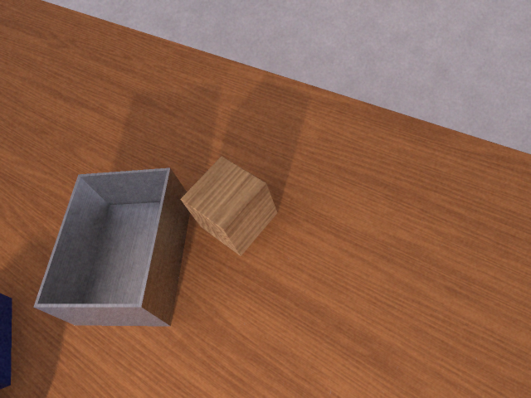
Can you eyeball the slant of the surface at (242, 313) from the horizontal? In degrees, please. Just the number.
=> 0
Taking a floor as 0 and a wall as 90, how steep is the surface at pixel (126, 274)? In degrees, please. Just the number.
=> 0
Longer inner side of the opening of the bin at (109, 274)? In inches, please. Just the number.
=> 5.3
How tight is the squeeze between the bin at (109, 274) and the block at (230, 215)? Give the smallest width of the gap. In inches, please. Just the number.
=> 0.6
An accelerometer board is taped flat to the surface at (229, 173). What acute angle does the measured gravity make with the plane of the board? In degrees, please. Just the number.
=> 90
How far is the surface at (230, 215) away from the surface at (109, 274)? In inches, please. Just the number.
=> 6.2
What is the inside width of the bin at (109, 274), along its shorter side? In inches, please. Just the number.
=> 3.8
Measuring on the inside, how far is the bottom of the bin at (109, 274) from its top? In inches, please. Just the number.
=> 2.4
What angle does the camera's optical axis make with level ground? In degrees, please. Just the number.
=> 57
